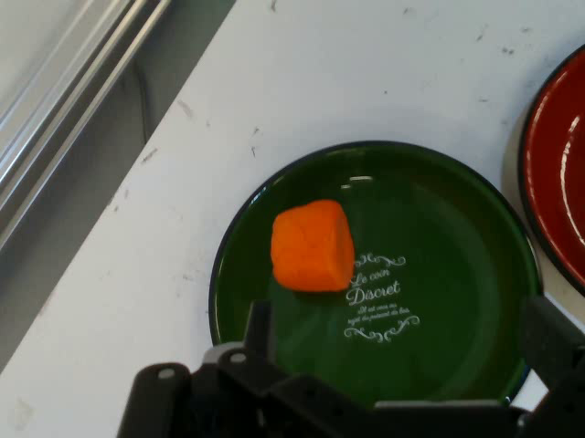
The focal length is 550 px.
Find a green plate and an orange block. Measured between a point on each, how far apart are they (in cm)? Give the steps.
Green plate: pixel (456, 227), depth ≈ 40.0 cm
Orange block: pixel (313, 245), depth ≈ 36.7 cm
Offset across the image ≈ 10.4 cm
Depth offset = 40.0 - 36.7 = 3.3 cm
Total distance = √(offset across the image² + depth offset²) = √(10.4² + 3.3²) = 10.9 cm
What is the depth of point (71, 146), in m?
0.594
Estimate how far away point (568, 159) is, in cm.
40.0
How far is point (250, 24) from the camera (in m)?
0.530
